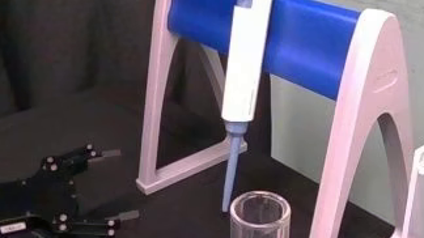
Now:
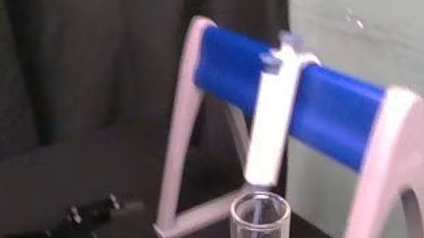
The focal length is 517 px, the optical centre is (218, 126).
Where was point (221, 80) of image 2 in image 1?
[195, 22]
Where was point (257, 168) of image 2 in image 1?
[233, 105]
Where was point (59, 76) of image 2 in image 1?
[33, 37]
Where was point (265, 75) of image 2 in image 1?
[237, 8]
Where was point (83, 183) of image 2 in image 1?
[63, 144]
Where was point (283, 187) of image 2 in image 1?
[268, 145]
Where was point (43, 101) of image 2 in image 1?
[18, 64]
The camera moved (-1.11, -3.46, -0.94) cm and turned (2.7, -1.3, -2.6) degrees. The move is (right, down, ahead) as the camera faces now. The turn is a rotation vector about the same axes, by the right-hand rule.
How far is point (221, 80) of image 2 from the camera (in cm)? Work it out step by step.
Same point in image 1: (195, 22)
Lens distortion: small
Without the rotation = (195, 22) rotated by (-2.7, 1.3, 2.6) degrees = (211, 47)
Disparity in y = 47 − 80 = -33 px
Pixels from centre = 47 − 126 = -79 px
Depth = (focal length × move down − pixels from centre × move ahead) ÷ disparity = (517 × (-3.46) − (-79) × (-0.94)) ÷ (-33) = (-1788.82 − 74.26) ÷ (-33) = -1863.08 ÷ (-33) = 56.5 cm
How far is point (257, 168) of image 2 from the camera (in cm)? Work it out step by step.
Same point in image 1: (233, 105)
Lens distortion: small
Without the rotation = (233, 105) rotated by (-2.7, 1.3, 2.6) degrees = (245, 130)
Disparity in y = 130 − 168 = -38 px
Pixels from centre = 130 − 126 = 4 px
Depth = (focal length × move down − pixels from centre × move ahead) ÷ disparity = (517 × (-3.46) − 4 × (-0.94)) ÷ (-38) = (-1788.82 − (-3.76)) ÷ (-38) = -1785.06 ÷ (-38) = 47.0 cm
